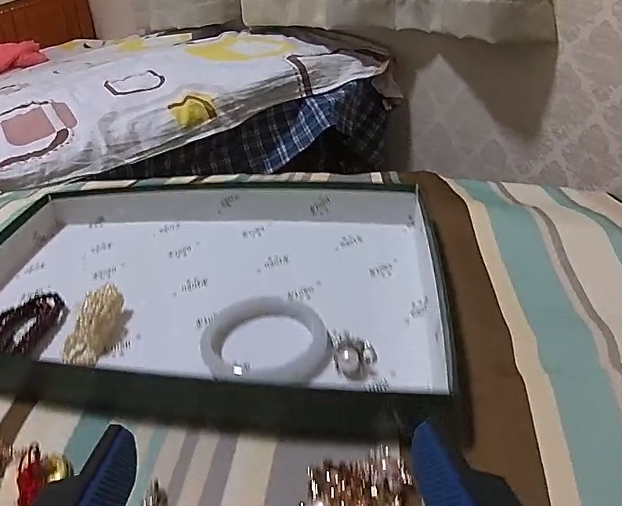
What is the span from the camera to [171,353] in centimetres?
25.8

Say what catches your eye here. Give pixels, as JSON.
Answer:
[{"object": "red-and-gold charm", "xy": [40, 472]}]

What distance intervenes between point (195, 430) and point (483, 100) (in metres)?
0.859

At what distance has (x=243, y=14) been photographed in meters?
1.206

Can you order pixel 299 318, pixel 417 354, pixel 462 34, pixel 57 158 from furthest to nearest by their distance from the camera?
1. pixel 462 34
2. pixel 57 158
3. pixel 299 318
4. pixel 417 354

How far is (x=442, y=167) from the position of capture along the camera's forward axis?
3.342ft

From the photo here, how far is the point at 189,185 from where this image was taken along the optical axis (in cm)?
38.4

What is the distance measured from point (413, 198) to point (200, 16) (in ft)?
3.886

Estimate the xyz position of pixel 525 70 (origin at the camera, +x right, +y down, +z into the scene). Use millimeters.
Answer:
(392, -339, 771)

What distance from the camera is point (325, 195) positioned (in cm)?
37.1

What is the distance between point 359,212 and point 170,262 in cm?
14.8

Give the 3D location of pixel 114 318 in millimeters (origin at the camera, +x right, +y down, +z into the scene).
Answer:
(-120, 39, 275)

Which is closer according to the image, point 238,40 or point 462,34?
point 462,34

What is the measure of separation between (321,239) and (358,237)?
28 mm

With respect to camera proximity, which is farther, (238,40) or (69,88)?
(238,40)

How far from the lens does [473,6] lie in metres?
0.701

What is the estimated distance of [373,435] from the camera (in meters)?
0.202

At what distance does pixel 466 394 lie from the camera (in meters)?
0.223
